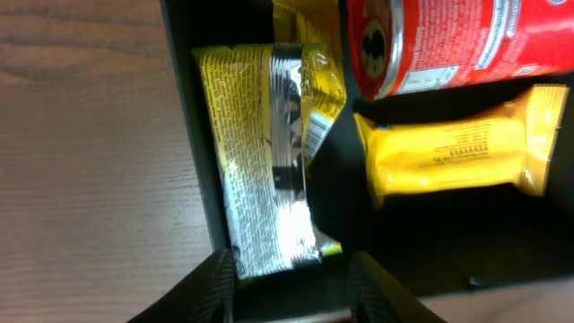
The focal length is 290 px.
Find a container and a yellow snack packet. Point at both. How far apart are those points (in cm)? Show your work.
Container: pixel (449, 239), depth ≈ 17.9 cm
Yellow snack packet: pixel (489, 149), depth ≈ 16.3 cm
Offset across the image ≈ 5.7 cm
Depth offset = 17.9 − 16.3 = 1.6 cm
Straight-line distance = √(offset across the image² + depth offset²) = √(5.7² + 1.6²) = 5.9 cm
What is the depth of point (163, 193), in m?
0.201
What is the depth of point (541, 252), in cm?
15.3
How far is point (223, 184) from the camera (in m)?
0.130
